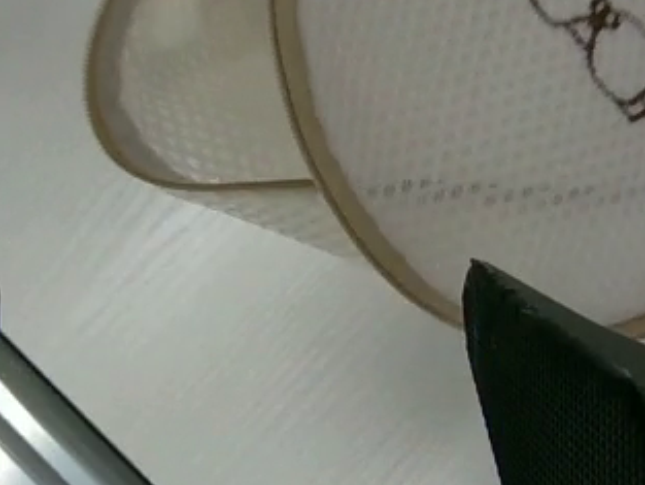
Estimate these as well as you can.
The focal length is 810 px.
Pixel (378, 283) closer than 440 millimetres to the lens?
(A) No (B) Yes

B

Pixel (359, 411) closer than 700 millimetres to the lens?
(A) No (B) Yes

B

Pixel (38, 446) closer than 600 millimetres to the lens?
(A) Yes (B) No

A

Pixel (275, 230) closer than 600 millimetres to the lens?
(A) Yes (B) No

A

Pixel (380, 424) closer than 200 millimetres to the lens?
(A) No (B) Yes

A

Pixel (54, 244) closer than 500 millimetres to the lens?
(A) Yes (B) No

A

